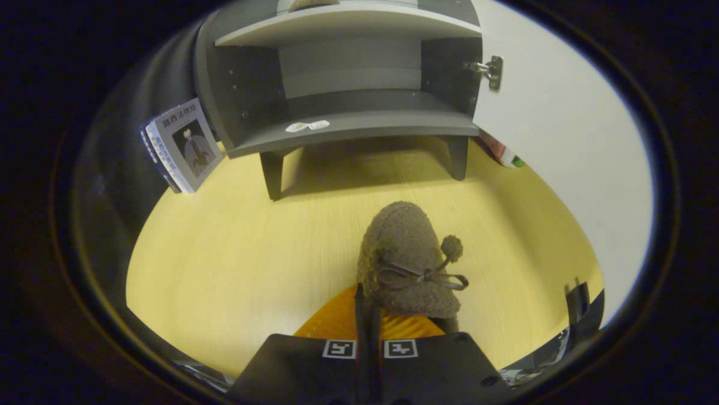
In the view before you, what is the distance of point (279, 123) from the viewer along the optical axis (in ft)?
0.882

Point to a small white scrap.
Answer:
(303, 126)

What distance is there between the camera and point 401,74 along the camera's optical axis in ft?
1.314

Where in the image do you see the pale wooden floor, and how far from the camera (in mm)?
(233, 252), 243 mm

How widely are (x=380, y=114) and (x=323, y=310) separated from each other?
0.931 ft

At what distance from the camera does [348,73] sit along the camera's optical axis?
39.4 cm

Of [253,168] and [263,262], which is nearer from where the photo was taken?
[263,262]

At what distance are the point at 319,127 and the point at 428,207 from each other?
20.5 cm

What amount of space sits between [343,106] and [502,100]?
9.80 inches

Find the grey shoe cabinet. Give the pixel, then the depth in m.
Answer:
[347, 78], 0.405 m

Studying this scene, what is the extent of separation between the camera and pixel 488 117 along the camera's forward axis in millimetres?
190

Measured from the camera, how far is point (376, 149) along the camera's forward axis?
407mm

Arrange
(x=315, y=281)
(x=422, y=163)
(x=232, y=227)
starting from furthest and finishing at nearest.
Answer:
(x=422, y=163) → (x=232, y=227) → (x=315, y=281)

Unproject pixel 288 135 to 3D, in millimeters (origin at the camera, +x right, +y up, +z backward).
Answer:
(-89, 97, -224)

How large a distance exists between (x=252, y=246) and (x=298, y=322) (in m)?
0.140

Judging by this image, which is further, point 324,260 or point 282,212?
point 282,212

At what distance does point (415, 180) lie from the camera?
332 millimetres

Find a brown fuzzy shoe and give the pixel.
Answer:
(404,252)

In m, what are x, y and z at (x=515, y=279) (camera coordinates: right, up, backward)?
(0.212, -0.118, -0.186)

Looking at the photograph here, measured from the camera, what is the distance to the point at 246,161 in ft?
1.381

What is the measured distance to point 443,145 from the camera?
16.44 inches
